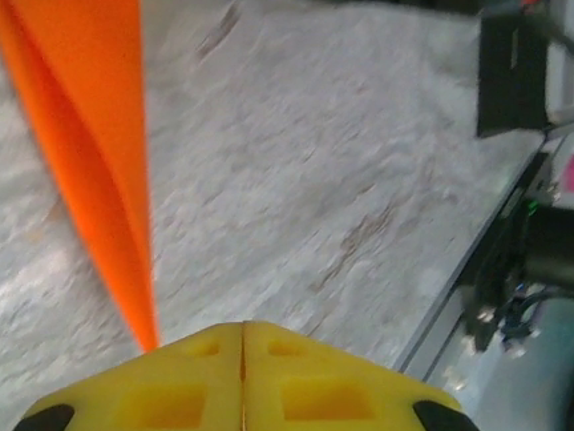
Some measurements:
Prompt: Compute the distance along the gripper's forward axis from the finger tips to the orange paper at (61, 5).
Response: 58 millimeters from the fingertips.

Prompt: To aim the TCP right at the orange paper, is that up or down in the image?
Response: Needs to go up.

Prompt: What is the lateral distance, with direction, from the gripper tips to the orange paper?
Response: Probably 43 millimeters left.

